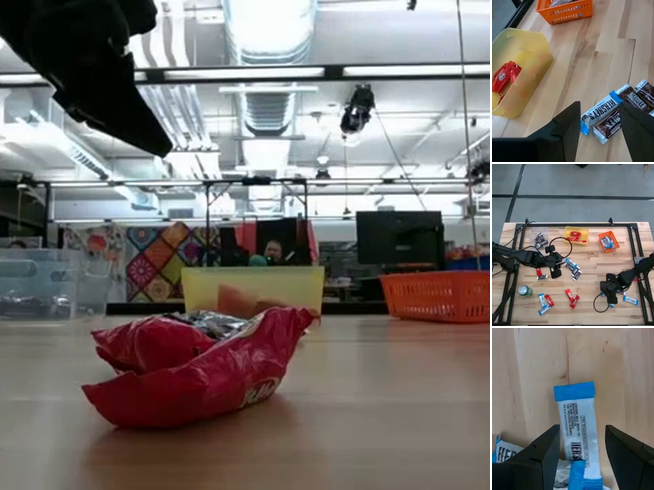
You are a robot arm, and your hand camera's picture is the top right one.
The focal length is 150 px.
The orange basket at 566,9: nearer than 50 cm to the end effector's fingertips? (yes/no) yes
